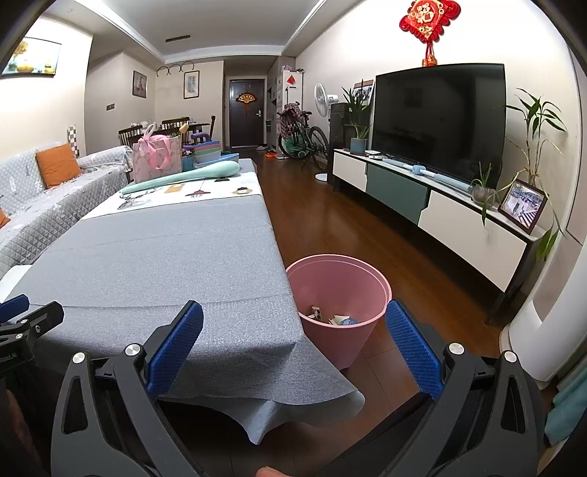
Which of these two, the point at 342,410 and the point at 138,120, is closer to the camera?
the point at 342,410

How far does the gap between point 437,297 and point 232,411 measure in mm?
942

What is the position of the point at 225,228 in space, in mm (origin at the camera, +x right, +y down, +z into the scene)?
(-126, -24, 410)

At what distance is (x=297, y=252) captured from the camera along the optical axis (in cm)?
116.0

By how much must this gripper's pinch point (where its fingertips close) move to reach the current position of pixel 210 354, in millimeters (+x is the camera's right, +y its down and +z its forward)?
(-80, 71, 54)

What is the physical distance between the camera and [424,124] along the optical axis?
1.034 meters

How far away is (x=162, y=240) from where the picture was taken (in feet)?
1.191

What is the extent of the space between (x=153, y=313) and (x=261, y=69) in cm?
643.7

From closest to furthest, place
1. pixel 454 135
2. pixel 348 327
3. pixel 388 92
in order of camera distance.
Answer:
pixel 348 327 → pixel 454 135 → pixel 388 92

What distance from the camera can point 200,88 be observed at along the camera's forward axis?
12.699 feet

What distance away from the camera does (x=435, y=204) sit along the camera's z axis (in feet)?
2.982

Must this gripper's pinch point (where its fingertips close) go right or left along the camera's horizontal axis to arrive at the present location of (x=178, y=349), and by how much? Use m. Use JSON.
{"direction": "left", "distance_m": 0.048}

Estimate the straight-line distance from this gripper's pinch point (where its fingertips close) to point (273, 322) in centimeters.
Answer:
10.5

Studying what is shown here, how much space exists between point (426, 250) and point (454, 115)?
30.97 inches

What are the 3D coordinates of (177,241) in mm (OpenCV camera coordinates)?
(-203, 2, 359)

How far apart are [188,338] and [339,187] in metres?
2.219

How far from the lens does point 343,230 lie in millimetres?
1383

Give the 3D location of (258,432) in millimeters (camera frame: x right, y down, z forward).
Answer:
(-39, 218, 186)

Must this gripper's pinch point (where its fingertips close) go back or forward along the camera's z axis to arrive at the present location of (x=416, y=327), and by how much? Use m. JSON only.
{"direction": "back", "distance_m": 0.051}

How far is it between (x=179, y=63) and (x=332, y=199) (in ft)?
13.093

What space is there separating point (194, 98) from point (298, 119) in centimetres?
282.4

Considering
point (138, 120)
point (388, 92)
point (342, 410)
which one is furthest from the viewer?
point (138, 120)

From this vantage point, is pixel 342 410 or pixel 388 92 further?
pixel 388 92

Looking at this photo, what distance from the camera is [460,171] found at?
0.857 metres

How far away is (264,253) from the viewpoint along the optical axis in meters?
0.336

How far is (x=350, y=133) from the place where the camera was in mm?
1754
